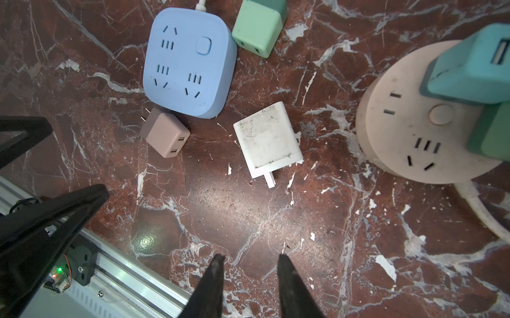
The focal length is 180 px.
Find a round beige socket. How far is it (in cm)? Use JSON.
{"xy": [413, 129], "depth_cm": 14.2}
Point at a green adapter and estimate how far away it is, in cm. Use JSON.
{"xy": [263, 16], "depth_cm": 16.9}
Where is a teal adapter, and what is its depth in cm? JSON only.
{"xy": [449, 82], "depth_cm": 11.3}
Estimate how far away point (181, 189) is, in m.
0.243
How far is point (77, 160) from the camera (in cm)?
29.6
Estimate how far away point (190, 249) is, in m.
0.247
